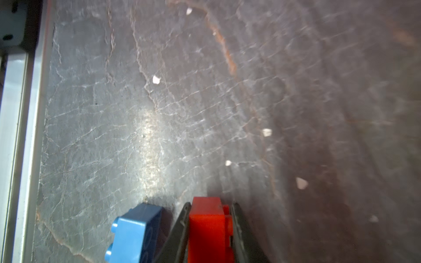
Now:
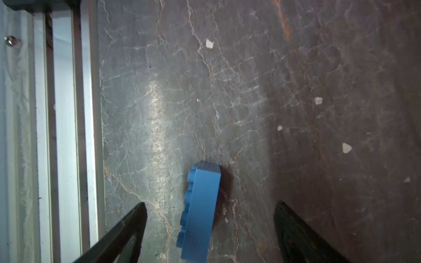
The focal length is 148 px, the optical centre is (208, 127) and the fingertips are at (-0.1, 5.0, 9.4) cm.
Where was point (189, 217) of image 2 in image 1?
out of view
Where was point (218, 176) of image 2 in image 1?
[143, 227]
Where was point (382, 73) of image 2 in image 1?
[329, 102]
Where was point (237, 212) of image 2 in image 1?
out of view
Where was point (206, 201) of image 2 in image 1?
[127, 258]
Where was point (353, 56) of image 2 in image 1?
[298, 87]
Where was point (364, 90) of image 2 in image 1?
[313, 120]
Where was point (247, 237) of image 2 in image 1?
out of view
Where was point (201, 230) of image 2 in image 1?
out of view
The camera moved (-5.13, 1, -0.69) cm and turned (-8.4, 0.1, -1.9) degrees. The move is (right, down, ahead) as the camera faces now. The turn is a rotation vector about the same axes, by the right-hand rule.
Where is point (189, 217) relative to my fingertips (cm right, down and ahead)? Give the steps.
Same point in image 1: out of view, so can't triangulate
Depth by eye ~ 10.9 cm
Right of the camera ~ -1.3 cm
Down from the camera ~ 6.2 cm
From the fingertips = (right, down, depth) - fingertips = (-1.3, 6.2, 10.9) - (-0.1, 5.0, 9.4) = (-1.2, 1.2, 1.5) cm
Would the fingertips close on that exact spot? maybe
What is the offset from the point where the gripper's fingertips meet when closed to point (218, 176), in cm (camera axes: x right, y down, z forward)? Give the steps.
Same point in image 1: (143, 227)
Lens distortion: small
Without the rotation = (143, 227) rotated by (8.4, -0.1, 1.9) degrees = (145, 196)
Shift in x = 145 - 218 = -73 px
Pixels from centre = 145 - 208 = -63 px
Depth = (focal length * move right - pixels from centre * move ahead) / shift = (148 * (-5.13) - (-63) * (-0.69)) / (-73) = (-759.24 - 43.47) / (-73) = -802.71 / (-73) = 11.0 cm
Right of the camera ~ 0.8 cm
Down from the camera ~ 3.4 cm
From the fingertips = (right, down, depth) - fingertips = (0.8, 3.4, 11.0) - (-0.1, 5.0, 9.4) = (0.9, -1.6, 1.6) cm
Would the fingertips close on that exact spot? no
